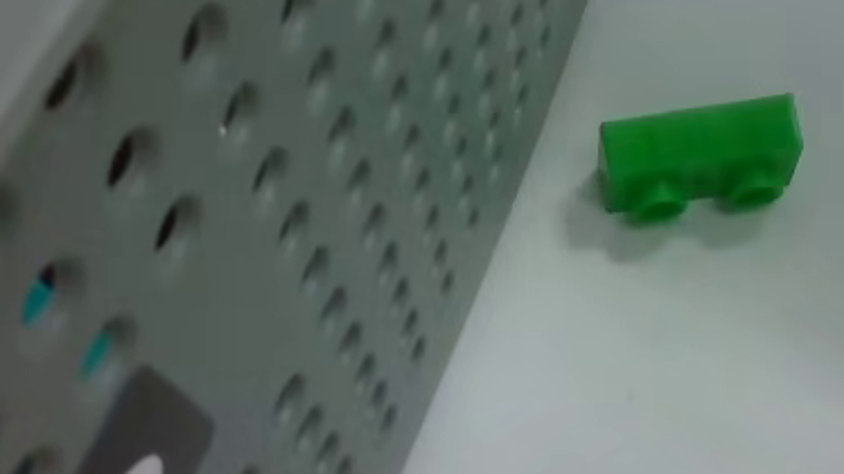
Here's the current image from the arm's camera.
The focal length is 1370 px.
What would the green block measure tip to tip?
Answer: About 0.032 m.
